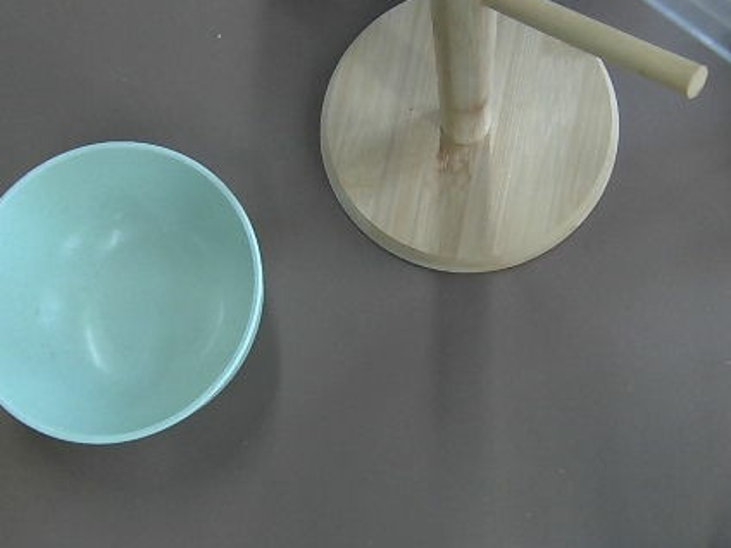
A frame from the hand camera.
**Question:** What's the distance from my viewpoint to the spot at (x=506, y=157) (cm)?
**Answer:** That's 39.4 cm.

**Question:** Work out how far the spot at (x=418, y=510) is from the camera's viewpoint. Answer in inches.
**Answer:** About 14.7 in from the camera.

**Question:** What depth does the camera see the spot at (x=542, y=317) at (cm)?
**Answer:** It's 38.6 cm away.

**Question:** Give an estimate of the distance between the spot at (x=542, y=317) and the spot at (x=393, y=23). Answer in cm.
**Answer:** Close to 17.0 cm.

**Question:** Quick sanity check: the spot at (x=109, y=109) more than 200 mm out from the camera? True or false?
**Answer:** true

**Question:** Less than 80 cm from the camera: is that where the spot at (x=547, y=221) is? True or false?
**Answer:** true

